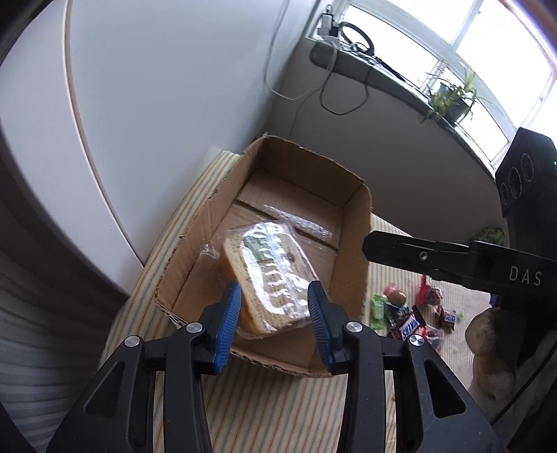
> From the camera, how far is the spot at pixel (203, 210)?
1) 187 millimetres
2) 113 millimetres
1
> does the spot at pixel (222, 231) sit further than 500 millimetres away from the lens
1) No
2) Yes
1
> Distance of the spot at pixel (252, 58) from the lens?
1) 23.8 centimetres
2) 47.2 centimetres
1
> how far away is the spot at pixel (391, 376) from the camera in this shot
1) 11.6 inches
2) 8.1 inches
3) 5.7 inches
2
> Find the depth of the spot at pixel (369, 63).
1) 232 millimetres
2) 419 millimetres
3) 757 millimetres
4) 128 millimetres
2
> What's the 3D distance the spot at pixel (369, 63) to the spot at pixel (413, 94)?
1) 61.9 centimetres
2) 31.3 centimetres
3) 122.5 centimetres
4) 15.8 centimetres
4
